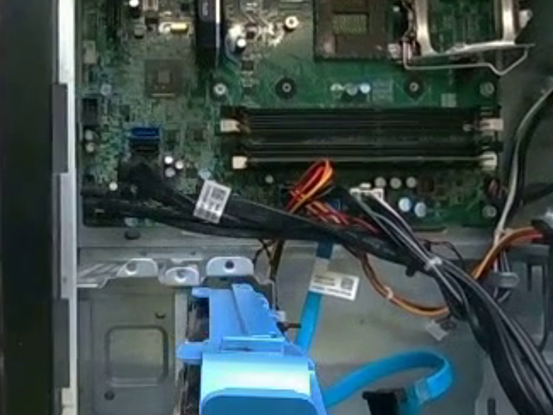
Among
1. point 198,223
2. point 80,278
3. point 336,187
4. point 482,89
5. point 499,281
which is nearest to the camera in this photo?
point 80,278

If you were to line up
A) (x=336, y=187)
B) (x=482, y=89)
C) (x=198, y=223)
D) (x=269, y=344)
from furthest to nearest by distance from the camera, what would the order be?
(x=482, y=89) > (x=336, y=187) > (x=198, y=223) > (x=269, y=344)

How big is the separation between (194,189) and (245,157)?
36mm

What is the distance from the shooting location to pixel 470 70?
1.357 feet

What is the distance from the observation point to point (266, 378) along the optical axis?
12.2 centimetres

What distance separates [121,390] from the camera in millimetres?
396

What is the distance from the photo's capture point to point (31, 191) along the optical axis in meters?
0.227

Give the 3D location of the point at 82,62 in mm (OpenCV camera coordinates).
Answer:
(-113, -85, 383)

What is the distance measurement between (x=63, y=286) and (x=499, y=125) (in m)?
0.269

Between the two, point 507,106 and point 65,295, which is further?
point 507,106

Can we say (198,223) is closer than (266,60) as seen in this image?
Yes

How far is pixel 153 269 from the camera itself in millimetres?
249

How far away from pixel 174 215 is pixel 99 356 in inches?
4.73

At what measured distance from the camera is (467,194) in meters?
0.414

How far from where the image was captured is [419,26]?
1.328 ft

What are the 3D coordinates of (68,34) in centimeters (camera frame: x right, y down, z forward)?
(-7.5, -6.2, 23.6)

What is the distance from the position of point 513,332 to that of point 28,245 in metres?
0.226

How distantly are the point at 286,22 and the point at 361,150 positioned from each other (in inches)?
3.41

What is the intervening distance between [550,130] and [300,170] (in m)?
0.156

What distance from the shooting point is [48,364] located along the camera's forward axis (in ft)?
0.745

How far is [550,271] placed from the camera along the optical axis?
34.2 centimetres

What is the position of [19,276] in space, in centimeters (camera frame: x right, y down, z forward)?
(-8.9, 2.4, 22.5)
